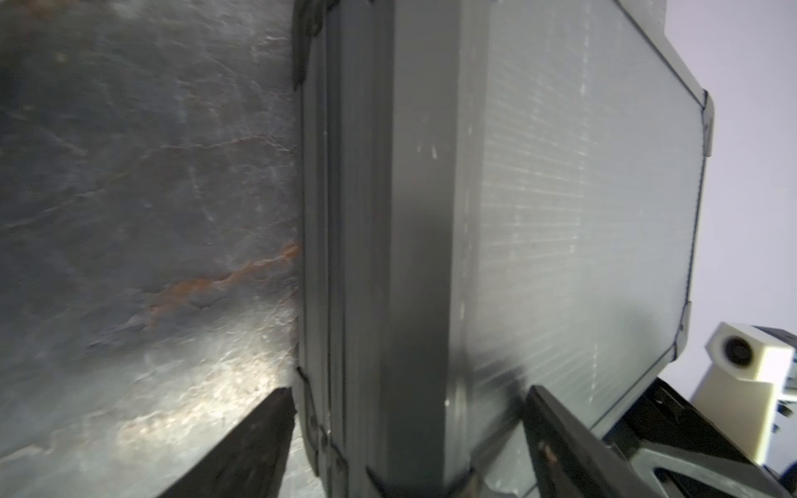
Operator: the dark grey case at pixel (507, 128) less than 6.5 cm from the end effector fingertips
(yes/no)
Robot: no
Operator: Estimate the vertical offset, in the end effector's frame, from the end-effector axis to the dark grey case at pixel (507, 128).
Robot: 8.0 cm up
